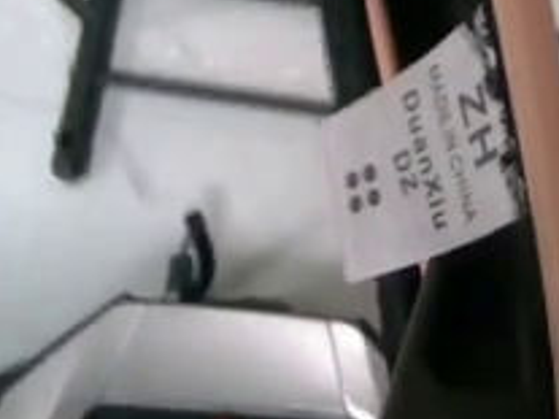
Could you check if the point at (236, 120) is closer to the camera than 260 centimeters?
Yes
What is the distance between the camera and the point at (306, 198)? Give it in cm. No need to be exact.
Around 115 centimeters
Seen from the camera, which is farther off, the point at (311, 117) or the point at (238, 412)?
The point at (311, 117)
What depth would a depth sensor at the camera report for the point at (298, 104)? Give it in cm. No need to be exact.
Around 115 centimeters
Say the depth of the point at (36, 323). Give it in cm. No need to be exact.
Around 117 centimeters
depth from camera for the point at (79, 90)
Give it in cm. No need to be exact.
Around 116 centimeters
